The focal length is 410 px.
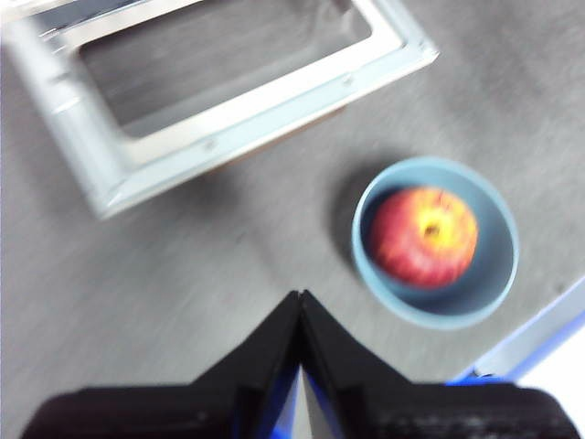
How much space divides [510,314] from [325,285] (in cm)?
15.5

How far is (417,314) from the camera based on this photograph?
0.276 metres

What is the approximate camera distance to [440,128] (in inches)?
14.87

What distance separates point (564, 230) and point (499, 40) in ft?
0.641

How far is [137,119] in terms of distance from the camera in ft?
1.115

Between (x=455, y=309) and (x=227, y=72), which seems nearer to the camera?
(x=455, y=309)

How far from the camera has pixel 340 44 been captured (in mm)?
386

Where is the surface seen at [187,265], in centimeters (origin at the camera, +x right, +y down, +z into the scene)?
(-8.4, 3.5, 31.4)

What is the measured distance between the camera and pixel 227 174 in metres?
0.338

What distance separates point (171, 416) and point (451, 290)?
29.5 cm

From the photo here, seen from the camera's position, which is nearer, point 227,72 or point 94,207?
point 94,207

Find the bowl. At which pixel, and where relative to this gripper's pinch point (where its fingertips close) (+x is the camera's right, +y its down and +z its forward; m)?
(498, 265), offset (0.143, 0.003, 0.179)

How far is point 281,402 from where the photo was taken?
92mm

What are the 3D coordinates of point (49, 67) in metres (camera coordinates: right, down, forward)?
(-0.178, -0.109, 0.298)

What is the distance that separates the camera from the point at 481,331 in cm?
33.4

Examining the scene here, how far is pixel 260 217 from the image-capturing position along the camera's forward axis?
33.2 cm

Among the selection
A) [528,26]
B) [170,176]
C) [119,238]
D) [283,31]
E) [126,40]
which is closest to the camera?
[170,176]

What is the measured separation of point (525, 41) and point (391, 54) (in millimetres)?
177
